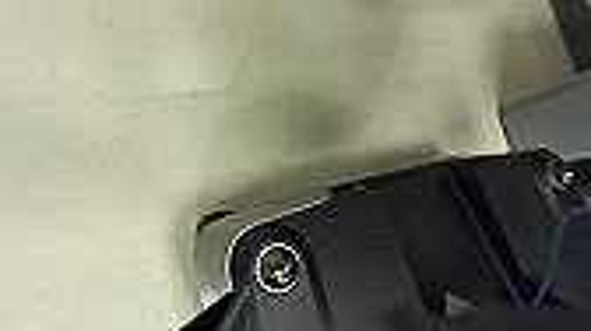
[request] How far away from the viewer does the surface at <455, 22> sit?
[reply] roughly 103.4 cm
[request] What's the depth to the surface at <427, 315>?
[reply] roughly 41.1 cm
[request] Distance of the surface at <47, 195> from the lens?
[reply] roughly 55.5 cm
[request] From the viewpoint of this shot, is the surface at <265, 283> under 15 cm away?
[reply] no
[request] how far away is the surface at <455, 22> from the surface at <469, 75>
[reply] roughly 18.5 cm
